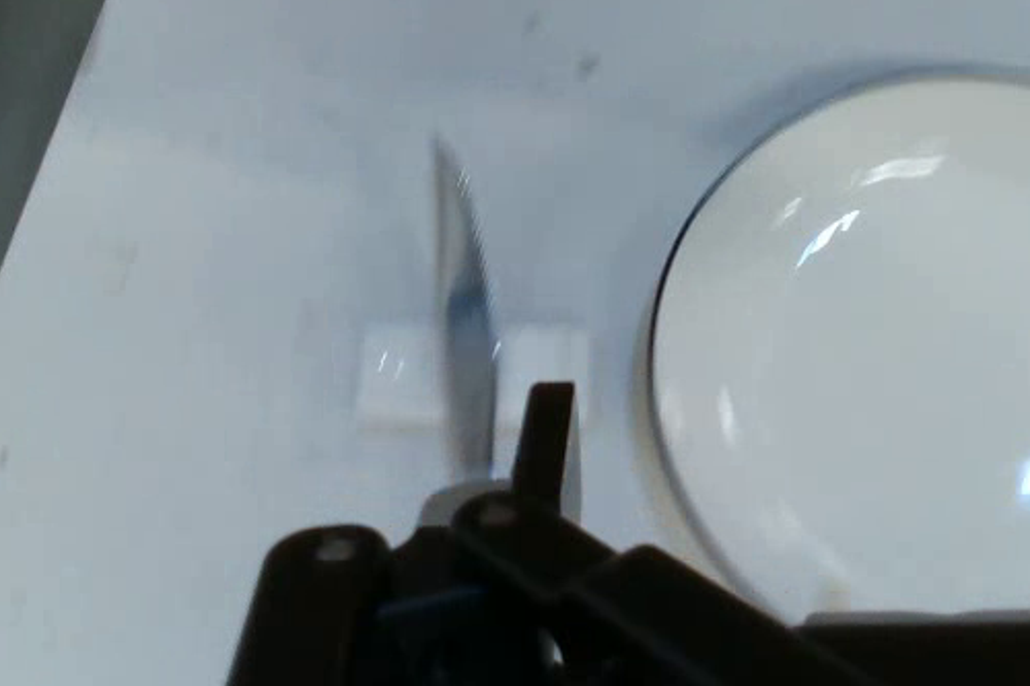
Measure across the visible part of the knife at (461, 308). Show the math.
True span ≈ 1.7 cm
Edge pixels: (437, 311), (489, 306)
Span in pixels = √((489 - 437)² + (311 - 306)²) = 52 px
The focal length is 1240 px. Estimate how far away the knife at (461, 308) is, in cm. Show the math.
Distance from the camera = focal length × true span / span in pixels = 1240 × 1.7 / 52 = 40.5 cm
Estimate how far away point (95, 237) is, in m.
0.426
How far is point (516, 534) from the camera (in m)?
0.123
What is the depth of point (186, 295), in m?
0.415
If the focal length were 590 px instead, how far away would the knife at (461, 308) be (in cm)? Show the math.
Distance from the camera = focal length × true span / span in pixels = 590 × 1.7 / 52 = 19.3 cm
